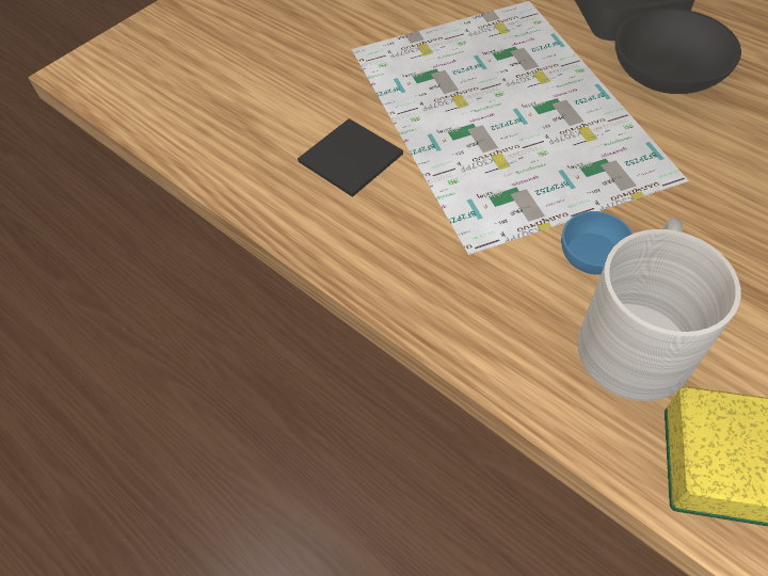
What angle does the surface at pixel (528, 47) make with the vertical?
90°
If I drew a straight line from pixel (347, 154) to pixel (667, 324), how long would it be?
31.0 centimeters
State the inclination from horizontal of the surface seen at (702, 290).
90°
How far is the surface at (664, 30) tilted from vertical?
40°
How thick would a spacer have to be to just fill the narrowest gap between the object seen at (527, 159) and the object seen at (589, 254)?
1.6 centimeters
